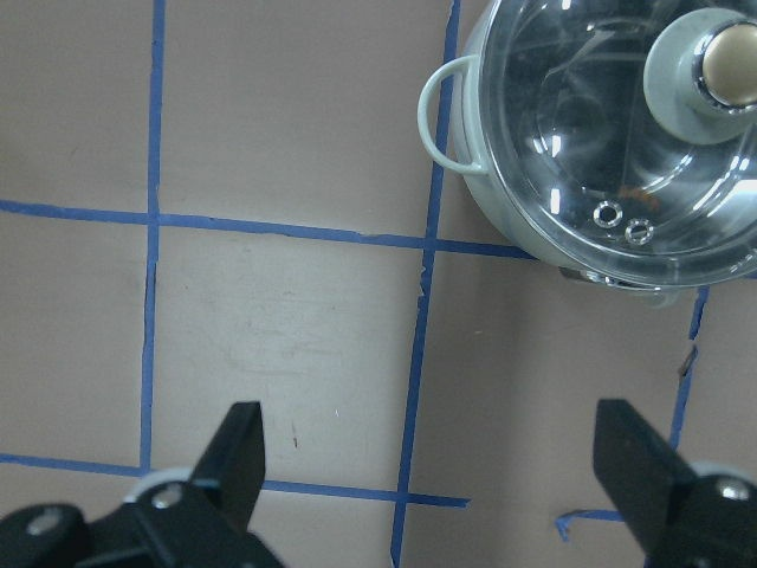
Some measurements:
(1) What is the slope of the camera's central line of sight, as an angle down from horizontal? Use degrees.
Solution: 81
